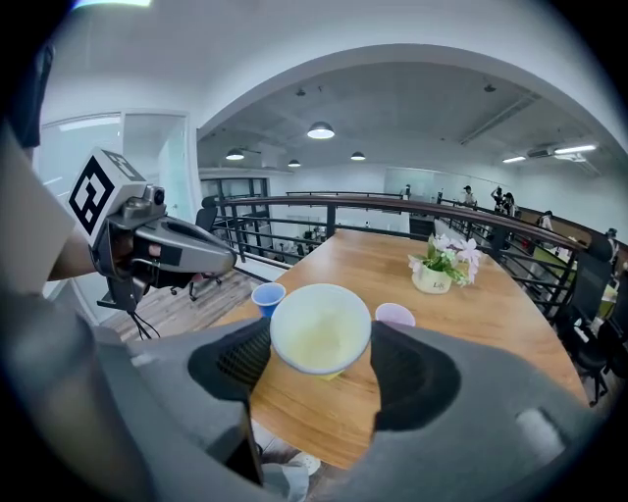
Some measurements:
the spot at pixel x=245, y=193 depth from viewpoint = 578 cm.
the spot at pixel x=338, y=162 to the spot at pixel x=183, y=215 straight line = 550 cm.
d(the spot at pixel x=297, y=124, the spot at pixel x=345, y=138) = 196 cm.
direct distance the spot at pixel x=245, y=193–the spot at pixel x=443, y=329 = 693 cm.
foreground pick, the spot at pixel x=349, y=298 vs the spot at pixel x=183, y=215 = The spot at pixel x=349, y=298.
